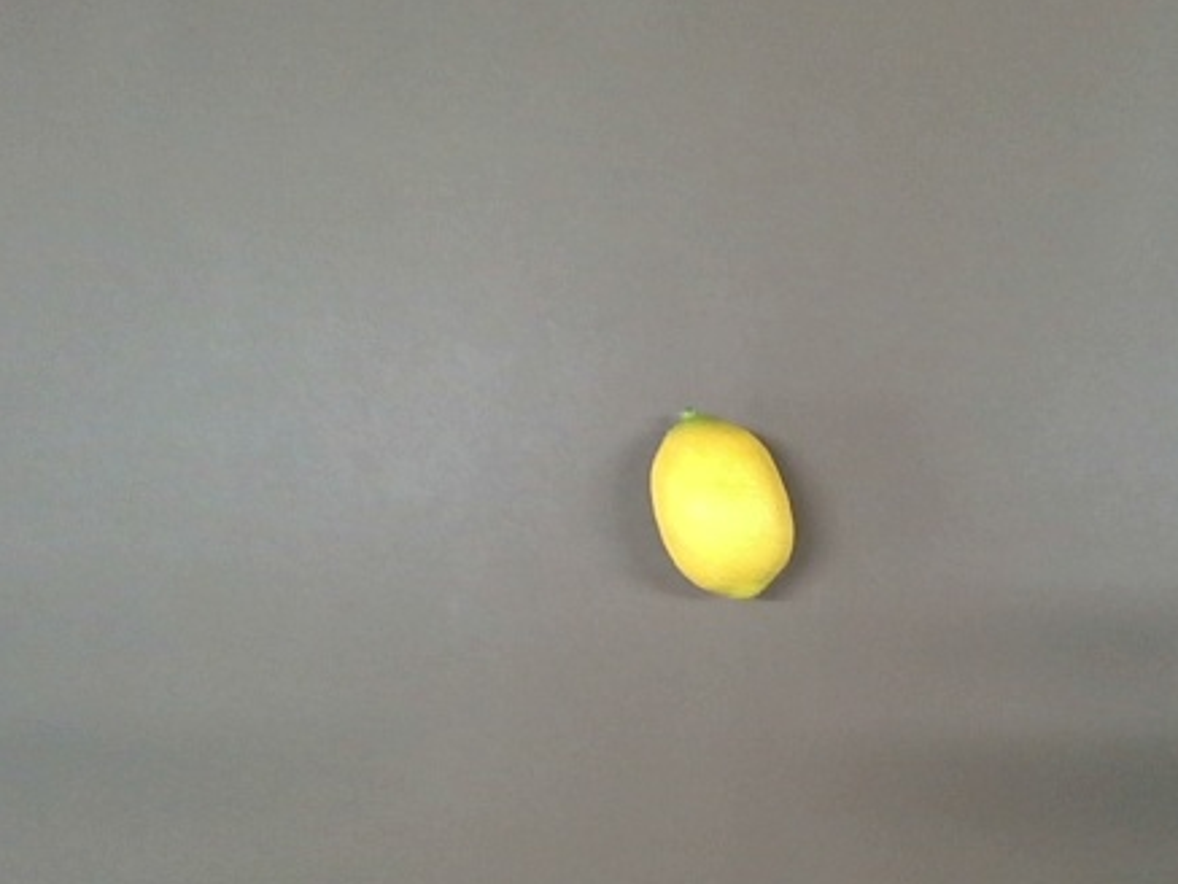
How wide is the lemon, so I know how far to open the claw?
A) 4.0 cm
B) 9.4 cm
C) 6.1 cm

C

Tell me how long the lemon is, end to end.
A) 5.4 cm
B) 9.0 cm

B

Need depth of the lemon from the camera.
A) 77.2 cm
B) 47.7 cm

B

